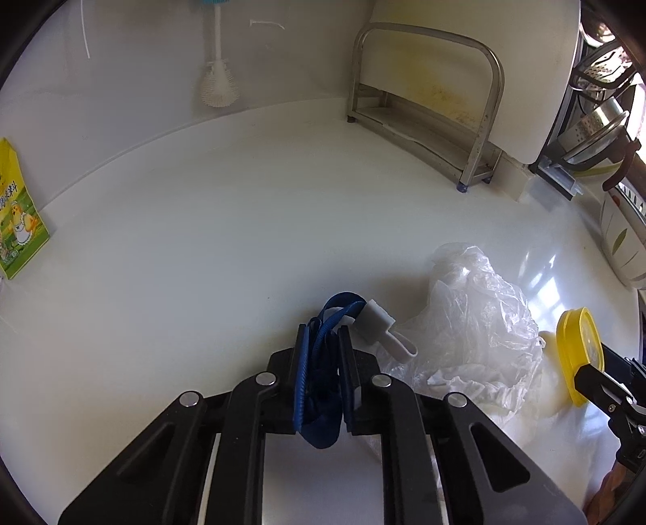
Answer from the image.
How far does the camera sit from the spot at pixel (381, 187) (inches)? 8.7 inches
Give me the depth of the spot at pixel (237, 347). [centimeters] 12.4 centimeters
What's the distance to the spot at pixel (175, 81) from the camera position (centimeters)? 18.2 centimeters
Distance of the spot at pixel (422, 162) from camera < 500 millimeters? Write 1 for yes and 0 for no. 1
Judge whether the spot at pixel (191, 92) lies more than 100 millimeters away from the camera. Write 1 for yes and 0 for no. 1
